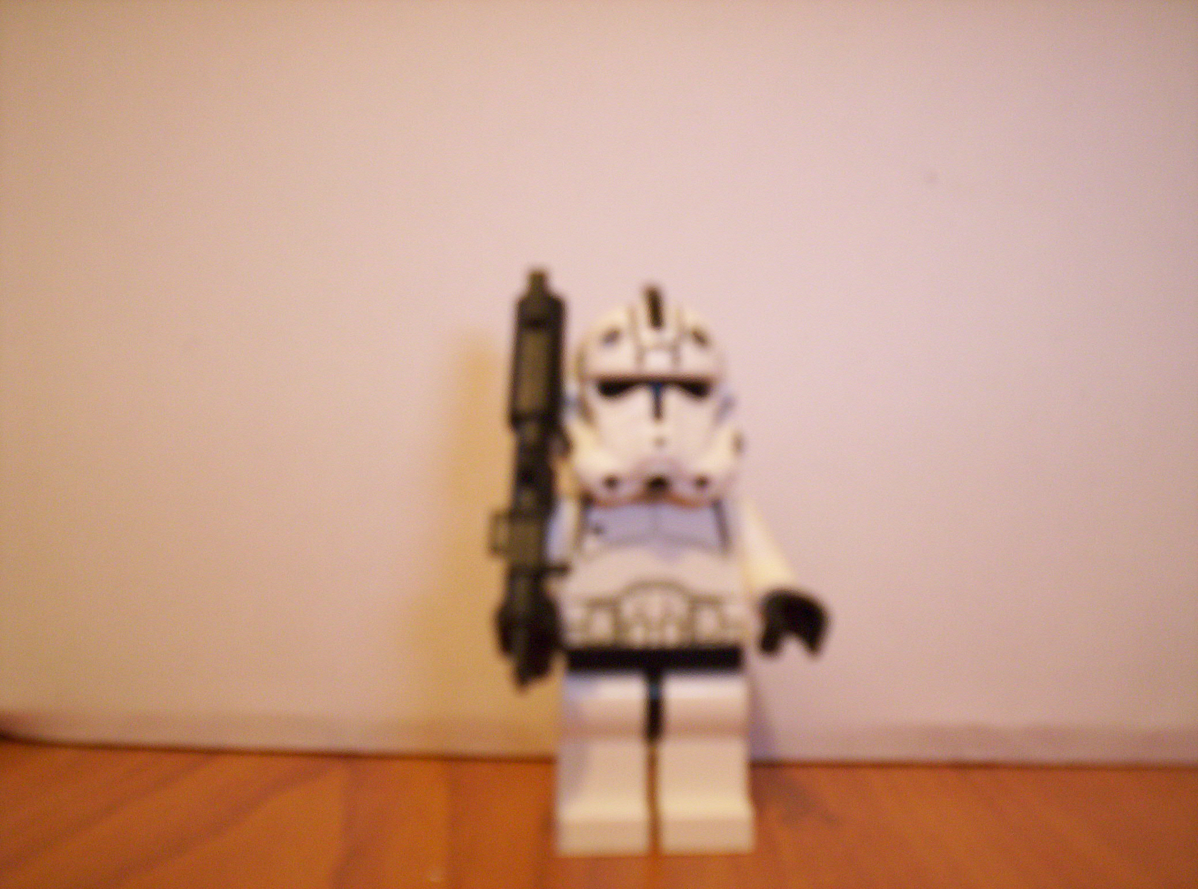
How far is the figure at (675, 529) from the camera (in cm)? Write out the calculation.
Edges: (648, 286), (667, 851)
True size: about 4.7 cm
Size in the image = sqrt((667 - 648)^2 + (851 - 286)^2) = 565 px
Focal length: about 1280 px
Distance from the camera = focal length * true size / size in the image = 1280 * 4.7 / 565 = 10.6 cm
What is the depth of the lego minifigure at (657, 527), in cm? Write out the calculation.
Edges: (653, 284), (649, 849)
True size: about 4.7 cm
Size in the image = sqrt((653 - 649)^2 + (849 - 284)^2) = 565 px
Distance from the camera = focal length * true size / size in the image = 1280 * 4.7 / 565 = 10.6 cm
